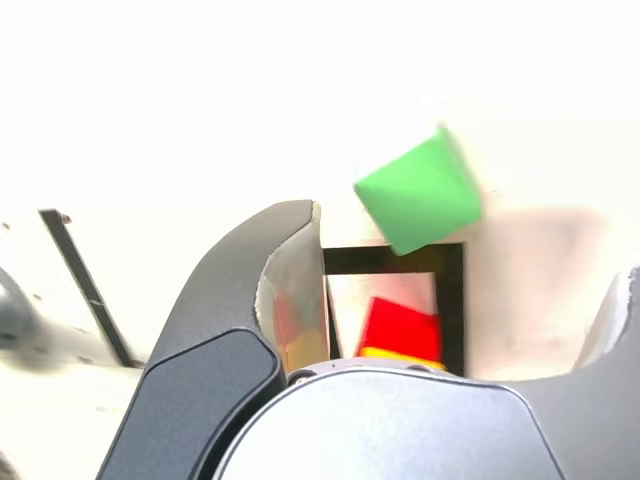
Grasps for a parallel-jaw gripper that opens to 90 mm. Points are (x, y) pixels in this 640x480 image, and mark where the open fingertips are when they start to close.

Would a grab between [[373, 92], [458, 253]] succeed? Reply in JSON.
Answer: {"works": true}

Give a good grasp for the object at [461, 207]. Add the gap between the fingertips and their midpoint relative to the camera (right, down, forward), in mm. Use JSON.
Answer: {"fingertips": [[393, 98], [439, 248]], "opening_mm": 78, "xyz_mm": [48, -30, 187]}

